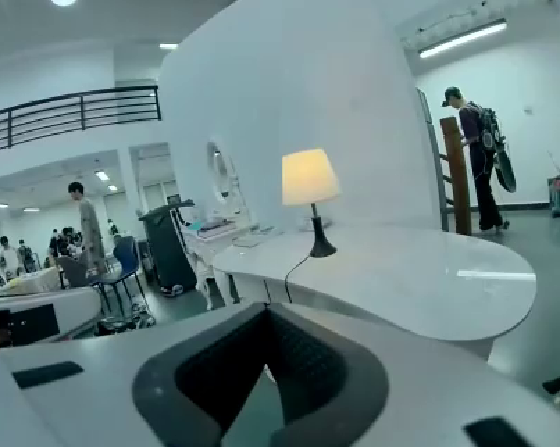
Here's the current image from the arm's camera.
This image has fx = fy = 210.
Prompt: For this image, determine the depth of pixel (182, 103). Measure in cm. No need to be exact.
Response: 234

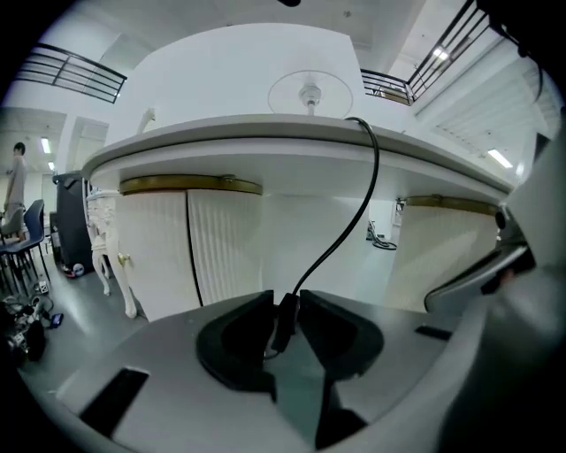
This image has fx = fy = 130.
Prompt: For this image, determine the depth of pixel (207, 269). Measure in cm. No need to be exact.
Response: 22

